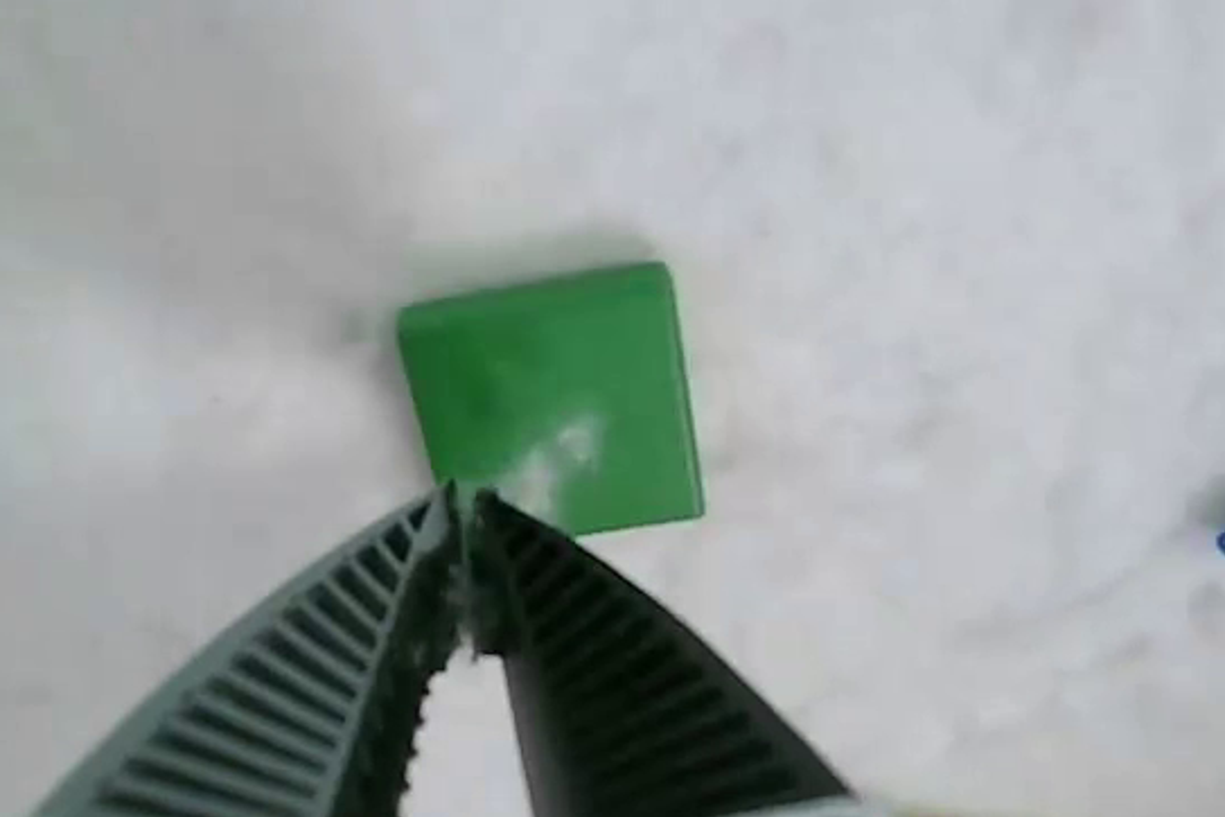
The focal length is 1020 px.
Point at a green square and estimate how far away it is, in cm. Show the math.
Pixel: (549, 387)
Endpoints: (423, 427), (686, 387)
Span in pixels = √((686 − 423)² + (427 − 387)²) = 266 px
Actual span ≈ 3.6 cm
Depth = focal length × actual span ÷ span in pixels = 1020 × 3.6 ÷ 266 = 13.8 cm
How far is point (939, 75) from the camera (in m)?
0.125
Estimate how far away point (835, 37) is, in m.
0.123
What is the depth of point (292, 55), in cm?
12.3
